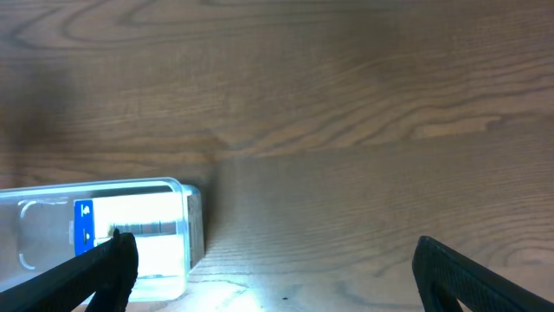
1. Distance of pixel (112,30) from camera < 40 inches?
yes
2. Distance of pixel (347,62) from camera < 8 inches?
no
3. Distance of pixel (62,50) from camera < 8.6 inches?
no
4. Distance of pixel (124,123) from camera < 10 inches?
no
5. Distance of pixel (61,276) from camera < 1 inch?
no
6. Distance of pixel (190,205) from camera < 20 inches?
yes
